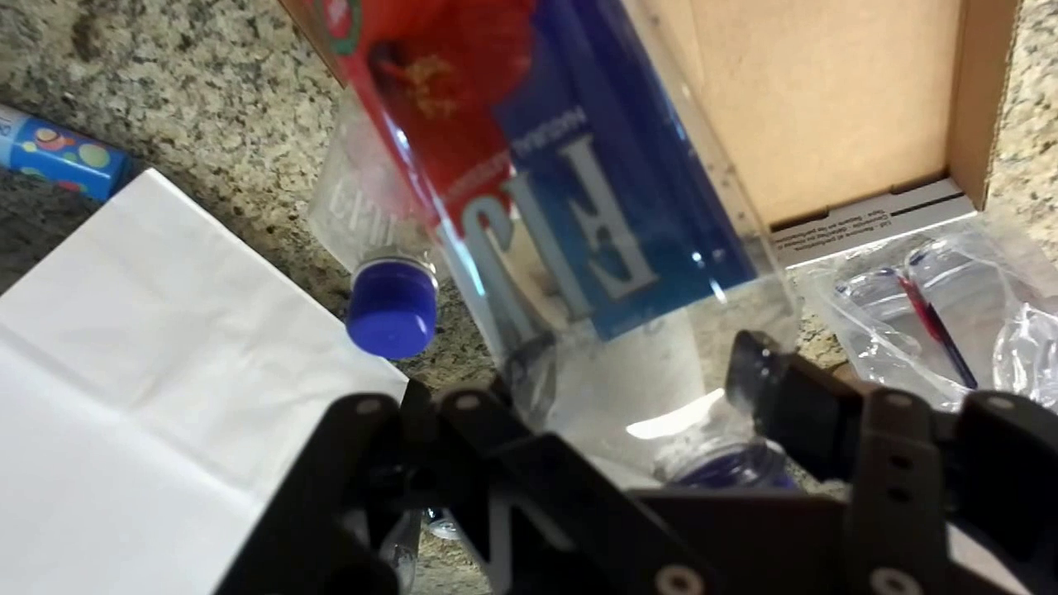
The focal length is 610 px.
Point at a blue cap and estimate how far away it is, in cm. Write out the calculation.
Position in the image: (393, 310)
Edge pixels: (385, 358), (402, 257)
Apparent size = √((402 - 385)² + (358 - 257)²) = 102 px
Actual size ≈ 3.7 cm
Depth = focal length × actual size / apparent size = 610 × 3.7 / 102 = 22.1 cm
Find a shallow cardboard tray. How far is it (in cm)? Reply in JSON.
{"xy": [827, 107], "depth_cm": 37.9}
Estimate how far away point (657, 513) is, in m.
0.090
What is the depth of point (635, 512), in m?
0.081
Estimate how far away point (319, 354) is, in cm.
42.3
